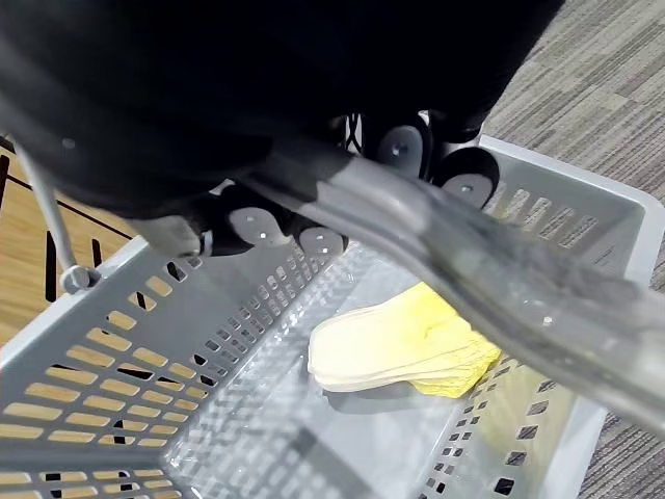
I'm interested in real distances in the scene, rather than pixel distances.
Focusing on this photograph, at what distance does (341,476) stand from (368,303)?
0.530ft

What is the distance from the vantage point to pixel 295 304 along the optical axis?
356mm

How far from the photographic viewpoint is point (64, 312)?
173 millimetres

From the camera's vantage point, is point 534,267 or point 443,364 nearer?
point 534,267

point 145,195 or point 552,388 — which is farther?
point 552,388

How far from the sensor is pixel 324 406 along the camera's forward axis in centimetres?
30.0

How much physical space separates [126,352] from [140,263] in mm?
69

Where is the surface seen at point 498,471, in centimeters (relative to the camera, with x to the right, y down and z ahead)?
(8.1, 9.8, 14.6)

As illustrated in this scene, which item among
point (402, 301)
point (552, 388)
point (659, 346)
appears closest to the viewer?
point (659, 346)

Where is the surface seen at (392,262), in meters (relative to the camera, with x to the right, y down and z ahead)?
(0.077, 0.001, 0.355)

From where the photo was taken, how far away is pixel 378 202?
0.070 m

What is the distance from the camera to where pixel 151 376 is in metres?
0.245

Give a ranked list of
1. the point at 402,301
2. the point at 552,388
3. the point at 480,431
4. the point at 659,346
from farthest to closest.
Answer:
the point at 402,301
the point at 480,431
the point at 552,388
the point at 659,346

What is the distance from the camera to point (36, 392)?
18.2 cm

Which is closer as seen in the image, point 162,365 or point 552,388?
point 552,388

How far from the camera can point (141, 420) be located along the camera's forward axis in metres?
0.259

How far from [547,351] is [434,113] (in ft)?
0.187

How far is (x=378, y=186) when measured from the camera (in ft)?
0.229

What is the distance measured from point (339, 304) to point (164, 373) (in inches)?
7.05

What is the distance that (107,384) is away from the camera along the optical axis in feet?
0.706

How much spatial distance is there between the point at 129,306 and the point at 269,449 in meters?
0.187

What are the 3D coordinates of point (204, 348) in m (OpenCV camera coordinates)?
(-0.106, 0.077, 0.278)
